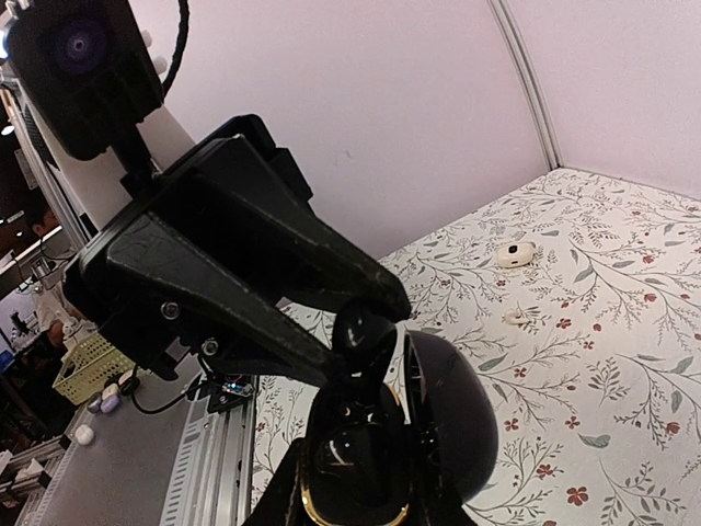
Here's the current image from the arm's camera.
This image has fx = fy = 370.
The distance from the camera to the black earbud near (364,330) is 8.2 cm.
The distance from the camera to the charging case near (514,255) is 47.5 cm.
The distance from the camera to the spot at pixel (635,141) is 49.3 cm.
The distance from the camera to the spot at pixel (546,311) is 38.4 cm.
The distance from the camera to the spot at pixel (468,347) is 39.9 cm.
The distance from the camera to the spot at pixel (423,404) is 8.1 cm.
